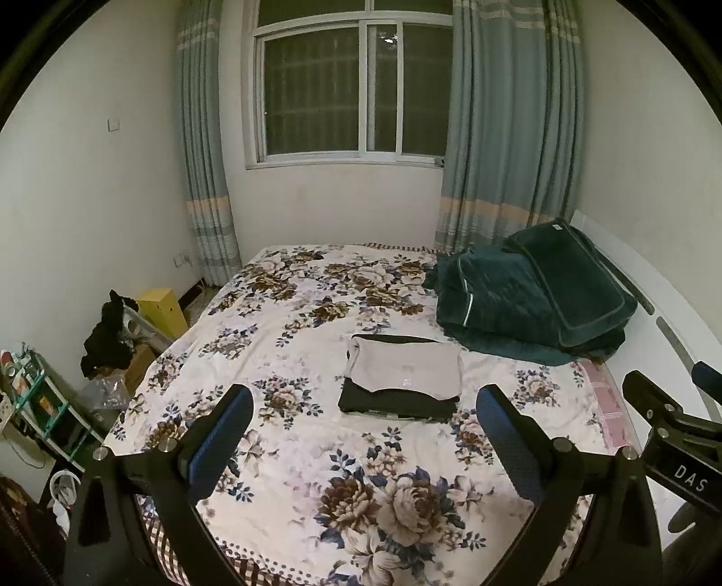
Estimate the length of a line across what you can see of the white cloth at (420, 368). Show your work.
Actual size ≈ 30.6 cm
Edges: (348, 361), (460, 373)
Apparent size = √((460 - 348)² + (373 - 361)²) = 113 px
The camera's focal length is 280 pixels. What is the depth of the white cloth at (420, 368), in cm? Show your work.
Distance = focal length · actual size / apparent size = 280 · 30.6 / 113 = 75.8 cm
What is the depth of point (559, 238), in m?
1.030
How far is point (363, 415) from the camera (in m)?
0.751
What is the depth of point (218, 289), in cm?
218.5
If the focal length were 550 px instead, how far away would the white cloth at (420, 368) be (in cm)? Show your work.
Distance = focal length · actual size / apparent size = 550 · 30.6 / 113 = 148.9 cm
